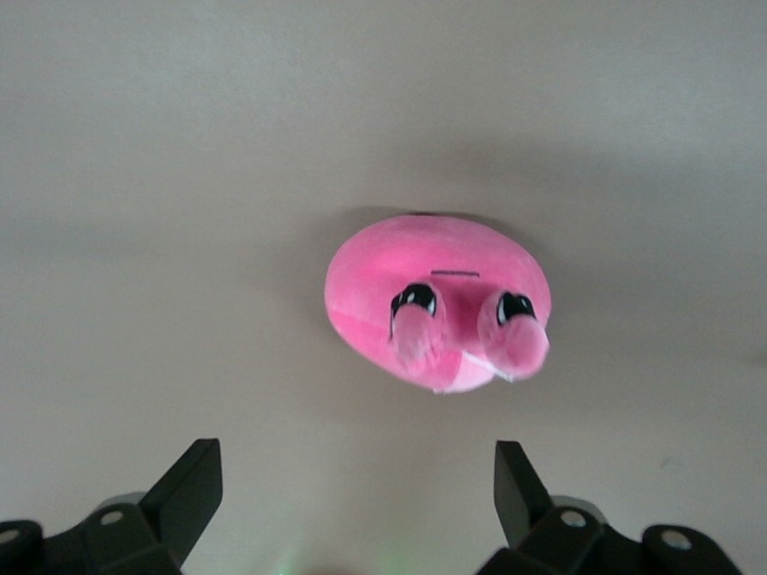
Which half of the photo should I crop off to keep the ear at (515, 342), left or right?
left
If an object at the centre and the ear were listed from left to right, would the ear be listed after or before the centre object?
after
